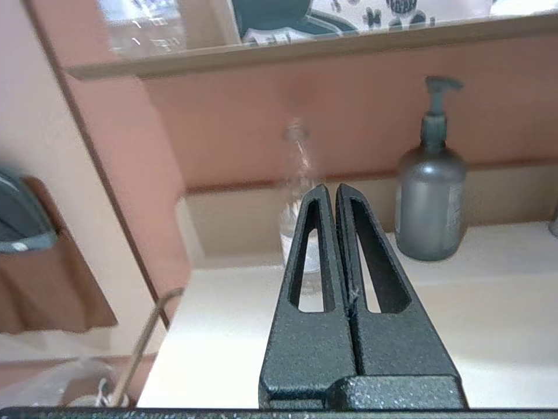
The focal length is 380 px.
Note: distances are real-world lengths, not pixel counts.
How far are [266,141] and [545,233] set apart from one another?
1.259ft

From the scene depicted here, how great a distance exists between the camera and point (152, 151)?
0.513m

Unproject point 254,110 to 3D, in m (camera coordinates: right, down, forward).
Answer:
(-0.030, -0.123, 0.473)

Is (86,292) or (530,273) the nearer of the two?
(530,273)

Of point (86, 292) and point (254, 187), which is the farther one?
point (86, 292)

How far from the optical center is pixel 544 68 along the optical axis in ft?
1.343

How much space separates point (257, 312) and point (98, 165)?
0.968ft

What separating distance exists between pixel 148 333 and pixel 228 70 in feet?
1.211

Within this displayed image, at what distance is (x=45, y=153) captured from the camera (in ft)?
1.673

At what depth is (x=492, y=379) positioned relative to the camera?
0.429 m

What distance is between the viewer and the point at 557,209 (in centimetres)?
45.4

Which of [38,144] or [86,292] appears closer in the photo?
[38,144]

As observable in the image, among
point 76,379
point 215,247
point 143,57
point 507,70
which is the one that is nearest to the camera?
point 143,57

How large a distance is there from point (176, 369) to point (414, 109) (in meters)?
0.426

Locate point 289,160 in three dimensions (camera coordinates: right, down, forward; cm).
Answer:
(1.2, -5.8, 44.7)

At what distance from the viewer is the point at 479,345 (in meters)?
0.442

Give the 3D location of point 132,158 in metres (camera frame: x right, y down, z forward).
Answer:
(-0.198, -0.069, 0.521)

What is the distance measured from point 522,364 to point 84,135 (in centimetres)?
61.9

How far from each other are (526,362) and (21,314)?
0.800m

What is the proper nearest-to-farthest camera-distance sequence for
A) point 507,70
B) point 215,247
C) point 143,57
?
point 143,57, point 507,70, point 215,247

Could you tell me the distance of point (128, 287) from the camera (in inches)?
25.64

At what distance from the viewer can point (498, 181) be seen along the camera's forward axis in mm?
473

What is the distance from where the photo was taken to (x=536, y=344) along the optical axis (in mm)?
431
